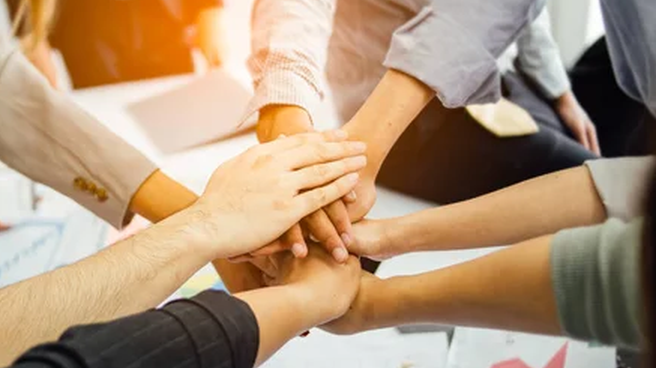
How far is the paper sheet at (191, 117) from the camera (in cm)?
134.3
